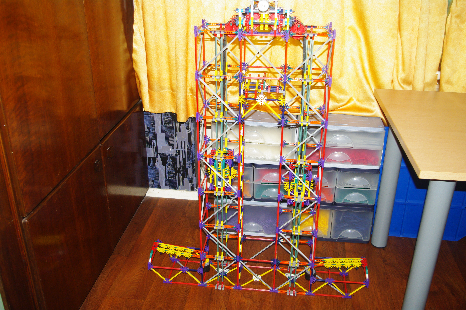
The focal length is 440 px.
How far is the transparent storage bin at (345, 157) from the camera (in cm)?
212.8
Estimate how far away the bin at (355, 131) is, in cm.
209.0
